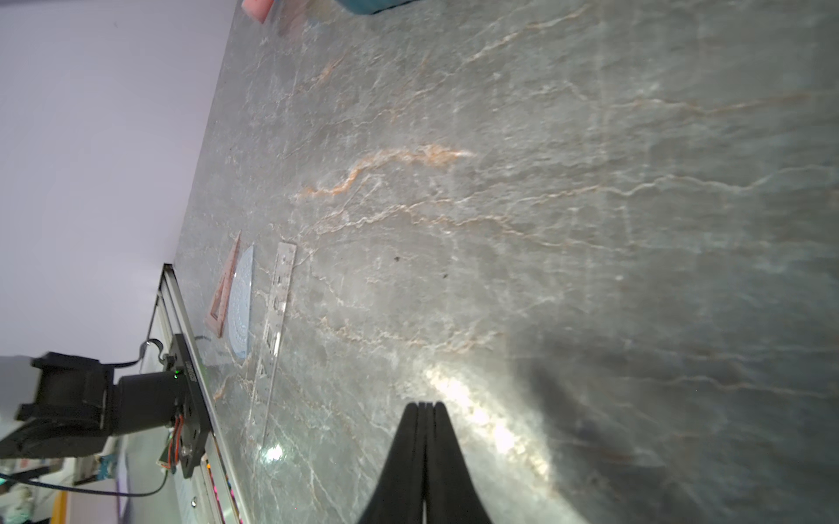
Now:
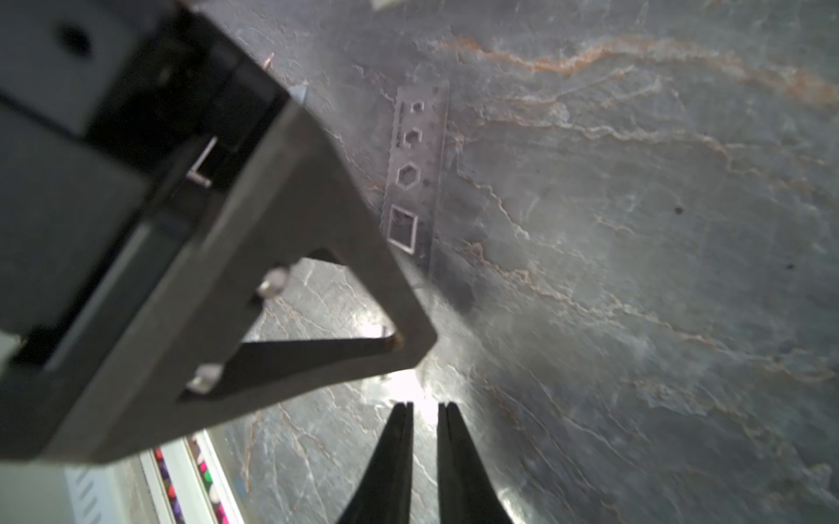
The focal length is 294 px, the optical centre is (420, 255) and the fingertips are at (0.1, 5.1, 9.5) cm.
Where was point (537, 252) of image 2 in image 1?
[347, 312]
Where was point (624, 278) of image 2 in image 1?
[381, 314]
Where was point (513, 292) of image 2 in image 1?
[341, 343]
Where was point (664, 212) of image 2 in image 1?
[391, 262]
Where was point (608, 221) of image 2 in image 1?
[371, 279]
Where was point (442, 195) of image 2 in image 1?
[308, 292]
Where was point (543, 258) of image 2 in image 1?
[350, 315]
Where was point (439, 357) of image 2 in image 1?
[317, 401]
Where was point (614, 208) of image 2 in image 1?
[373, 269]
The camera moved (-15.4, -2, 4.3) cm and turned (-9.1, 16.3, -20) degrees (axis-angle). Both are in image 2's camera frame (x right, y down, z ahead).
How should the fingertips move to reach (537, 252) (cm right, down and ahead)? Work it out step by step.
Match in image 1: (347, 312)
Lens distortion: small
With the camera's turn undone = (347, 312) rotated by (9.1, -16.3, 20) degrees = (242, 222)
Disparity in x = 242 - 537 = -295 px
Pixels from centre = 242 - 420 = -178 px
Depth = (focal length * move right - pixels from centre * move ahead) / disparity = (294 * (-15.4) - (-178) * 4.3) / (-295) = (-4527.6 - (-765.4)) / (-295) = -3762.2 / (-295) = 12.8 cm
Right of the camera = (x - centre x) * depth / focal length = (537 - 420) * 12.8 / 294 = 5.1 cm
Down from the camera = (y - centre y) * depth / focal length = (252 - 255) * 12.8 / 294 = -0.1 cm
From the fingertips = (right, down, depth) - fingertips = (5.1, -0.1, 12.8) - (0.1, 5.1, 9.5) = (5.0, -5.2, 3.3) cm
Between the fingers? no
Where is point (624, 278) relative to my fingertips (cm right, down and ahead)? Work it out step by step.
Match in image 1: (381, 314)
Lens distortion: small
With the camera's turn undone = (381, 314) rotated by (9.1, -16.3, 20) degrees = (281, 237)
Disparity in x = 281 - 624 = -343 px
Pixels from centre = 281 - 420 = -139 px
Depth = (focal length * move right - pixels from centre * move ahead) / disparity = (294 * (-15.4) - (-139) * 4.3) / (-343) = (-4527.6 - (-597.7)) / (-343) = -3929.9 / (-343) = 11.5 cm
Right of the camera = (x - centre x) * depth / focal length = (624 - 420) * 11.5 / 294 = 8.0 cm
Down from the camera = (y - centre y) * depth / focal length = (278 - 255) * 11.5 / 294 = 0.9 cm
From the fingertips = (right, down, depth) - fingertips = (8.0, 0.9, 11.5) - (0.1, 5.1, 9.5) = (7.9, -4.2, 2.0) cm
Between the fingers? no
